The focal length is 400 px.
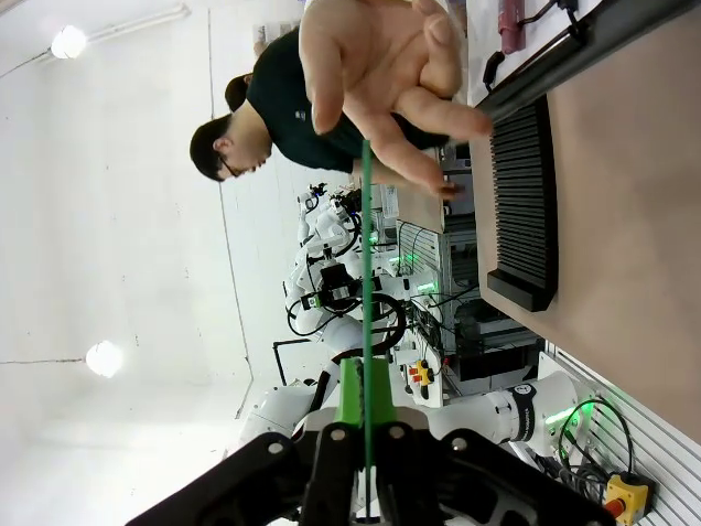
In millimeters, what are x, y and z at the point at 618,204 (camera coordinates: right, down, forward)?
(323, -72, 400)

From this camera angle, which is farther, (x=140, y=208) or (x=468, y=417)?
(x=140, y=208)

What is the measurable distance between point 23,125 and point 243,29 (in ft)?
11.498

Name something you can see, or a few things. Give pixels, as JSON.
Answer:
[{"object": "PCB", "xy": [367, 253]}]

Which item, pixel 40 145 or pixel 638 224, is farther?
pixel 40 145

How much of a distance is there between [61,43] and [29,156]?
9.100 feet

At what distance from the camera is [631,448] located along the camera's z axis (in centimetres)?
53.7

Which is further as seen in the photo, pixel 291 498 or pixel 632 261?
pixel 632 261

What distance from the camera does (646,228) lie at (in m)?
0.357

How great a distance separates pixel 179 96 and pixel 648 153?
5273 millimetres

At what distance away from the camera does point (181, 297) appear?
16.446ft

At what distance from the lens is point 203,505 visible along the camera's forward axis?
78 mm

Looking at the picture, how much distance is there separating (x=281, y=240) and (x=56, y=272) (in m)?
3.388

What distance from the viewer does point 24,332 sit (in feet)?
14.899

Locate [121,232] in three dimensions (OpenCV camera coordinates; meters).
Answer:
(-3.060, -0.427, 4.720)

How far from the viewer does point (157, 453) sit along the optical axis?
12.122ft

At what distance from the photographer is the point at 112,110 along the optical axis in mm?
4387

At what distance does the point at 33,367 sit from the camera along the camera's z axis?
14.249 feet
